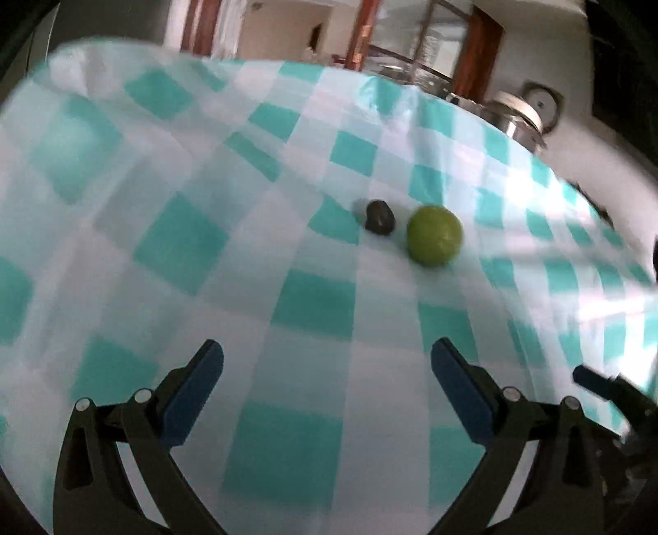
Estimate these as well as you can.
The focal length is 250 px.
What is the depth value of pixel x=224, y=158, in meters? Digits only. 0.162
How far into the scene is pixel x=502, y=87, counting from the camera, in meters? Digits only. 0.869
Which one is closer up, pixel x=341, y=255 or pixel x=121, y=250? pixel x=121, y=250
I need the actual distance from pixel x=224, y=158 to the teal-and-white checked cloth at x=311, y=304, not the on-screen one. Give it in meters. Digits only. 0.125
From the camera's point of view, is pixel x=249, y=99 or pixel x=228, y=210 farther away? pixel x=249, y=99
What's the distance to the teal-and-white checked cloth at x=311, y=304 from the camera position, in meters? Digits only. 0.178
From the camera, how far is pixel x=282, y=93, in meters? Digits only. 0.268
